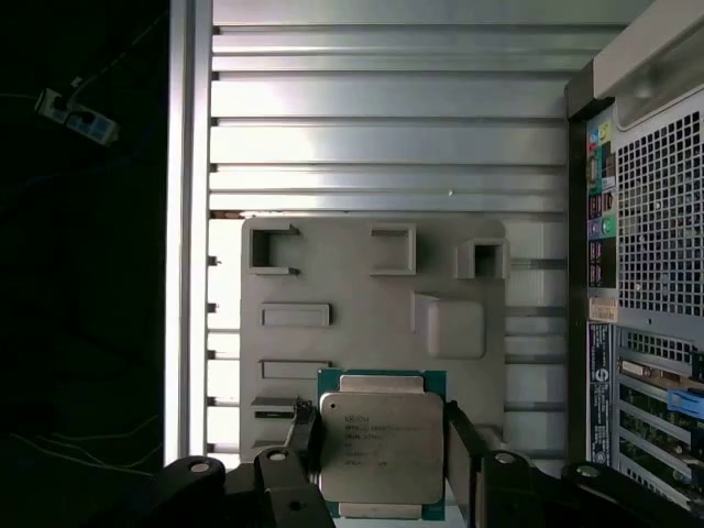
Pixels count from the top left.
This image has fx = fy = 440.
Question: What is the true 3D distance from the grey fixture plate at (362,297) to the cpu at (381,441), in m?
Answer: I'd say 0.216 meters.

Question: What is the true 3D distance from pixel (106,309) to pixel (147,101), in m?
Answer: I'd say 0.590 meters.

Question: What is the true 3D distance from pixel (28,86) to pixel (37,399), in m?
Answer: I'd say 0.883 meters.

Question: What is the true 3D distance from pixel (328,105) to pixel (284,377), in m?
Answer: I'd say 0.230 meters.

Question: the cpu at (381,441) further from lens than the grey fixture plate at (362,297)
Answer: no

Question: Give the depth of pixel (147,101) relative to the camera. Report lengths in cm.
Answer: 120.3 centimeters, roughly.

